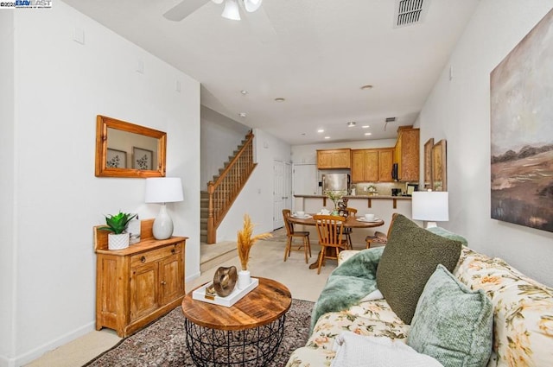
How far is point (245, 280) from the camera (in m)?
1.822
